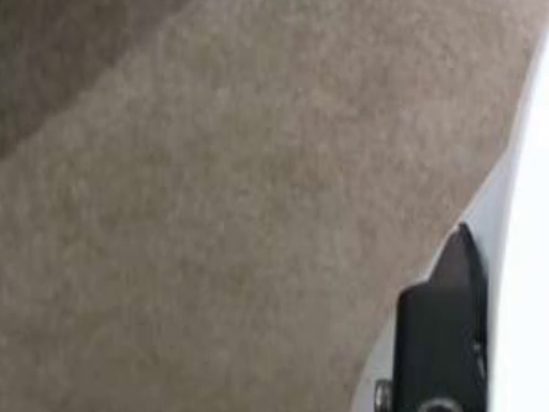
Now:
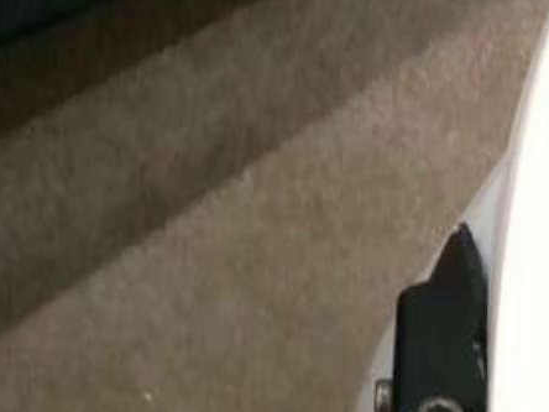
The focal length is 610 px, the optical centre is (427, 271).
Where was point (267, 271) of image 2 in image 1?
[7, 294]
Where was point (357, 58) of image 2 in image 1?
[105, 29]
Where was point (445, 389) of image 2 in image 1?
on the gripper
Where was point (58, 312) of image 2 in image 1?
out of view
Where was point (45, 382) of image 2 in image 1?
out of view
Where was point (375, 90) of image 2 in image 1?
[129, 61]
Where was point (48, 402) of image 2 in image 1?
out of view
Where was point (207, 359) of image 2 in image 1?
out of view
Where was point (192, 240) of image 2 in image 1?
out of view
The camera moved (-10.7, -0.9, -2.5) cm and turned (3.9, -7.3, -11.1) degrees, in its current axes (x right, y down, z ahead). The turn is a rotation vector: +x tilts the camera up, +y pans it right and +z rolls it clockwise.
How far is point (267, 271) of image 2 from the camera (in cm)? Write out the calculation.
Match in image 1: (7, 294)
Lens distortion: small
Corrected for the turn = (7, 294) rotated by (-3.9, 7.3, 11.1) degrees = (112, 264)
Disparity in x = 112 - 267 = -155 px
Pixels from centre = 112 - 427 = -315 px
Depth = (focal length * move right - pixels from centre * move ahead) / disparity = (610 * (-10.7) - (-315) * (-2.5)) / (-155) = (-6527 - 787.5) / (-155) = -7314.5 / (-155) = 47.2 cm
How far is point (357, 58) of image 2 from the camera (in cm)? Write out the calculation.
Match in image 1: (105, 29)
Lens distortion: small, but non-square pixels can throw off triangulation
Depth by eye ~ 57.6 cm
